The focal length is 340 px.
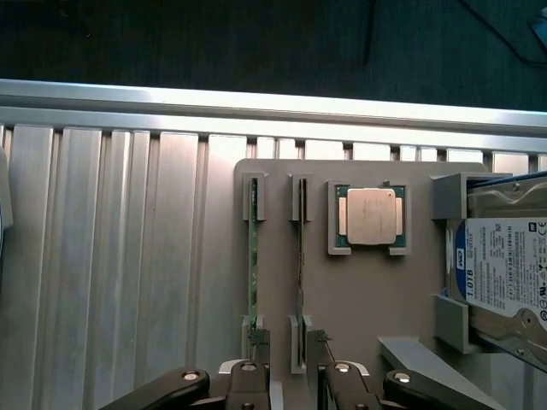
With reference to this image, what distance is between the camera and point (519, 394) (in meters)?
0.277

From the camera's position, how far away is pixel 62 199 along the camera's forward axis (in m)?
0.270

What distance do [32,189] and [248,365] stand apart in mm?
255

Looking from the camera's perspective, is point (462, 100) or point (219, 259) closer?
point (219, 259)

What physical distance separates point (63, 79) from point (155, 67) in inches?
11.95

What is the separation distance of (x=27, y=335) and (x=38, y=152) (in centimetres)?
14.6

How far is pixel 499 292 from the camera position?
20.3 centimetres

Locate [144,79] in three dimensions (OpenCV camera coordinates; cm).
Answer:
(-43.1, -43.2, 111.8)

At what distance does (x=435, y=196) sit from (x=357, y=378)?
0.676ft

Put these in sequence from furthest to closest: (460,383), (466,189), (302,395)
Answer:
(302,395)
(466,189)
(460,383)

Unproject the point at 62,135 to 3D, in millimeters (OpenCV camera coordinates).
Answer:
(-174, -61, 276)

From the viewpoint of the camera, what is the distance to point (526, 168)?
0.283 metres

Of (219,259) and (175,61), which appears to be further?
(175,61)

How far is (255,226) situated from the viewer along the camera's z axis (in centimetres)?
25.4

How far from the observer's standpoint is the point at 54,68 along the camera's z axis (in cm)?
110.8

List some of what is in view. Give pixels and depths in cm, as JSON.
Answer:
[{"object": "hard drive", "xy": [504, 265], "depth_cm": 19.9}, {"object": "ribbed aluminium table", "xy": [111, 256], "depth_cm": 27.0}, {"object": "cpu", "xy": [371, 216], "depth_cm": 25.5}, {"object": "ram", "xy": [301, 256], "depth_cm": 25.0}, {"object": "grey fixture plate", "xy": [359, 299], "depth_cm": 26.6}]

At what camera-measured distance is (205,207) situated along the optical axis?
27.3cm

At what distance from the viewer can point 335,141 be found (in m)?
0.280
